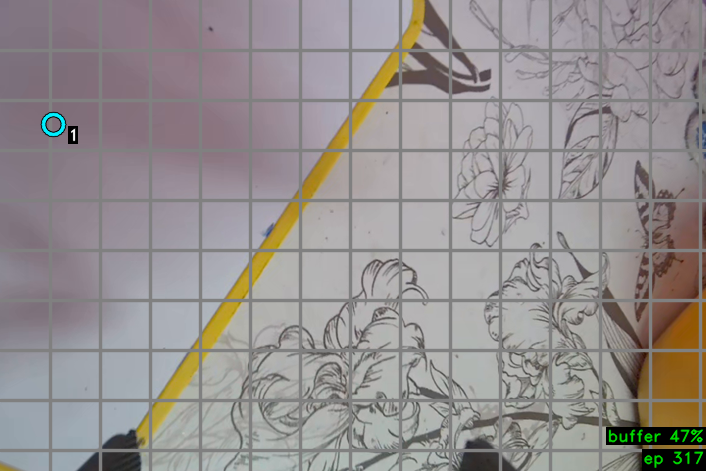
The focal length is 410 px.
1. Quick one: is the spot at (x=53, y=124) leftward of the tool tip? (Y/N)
Y.
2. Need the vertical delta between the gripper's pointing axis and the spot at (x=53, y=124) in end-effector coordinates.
Up 2.4 inches.
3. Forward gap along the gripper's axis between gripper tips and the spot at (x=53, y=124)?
2.1 inches.
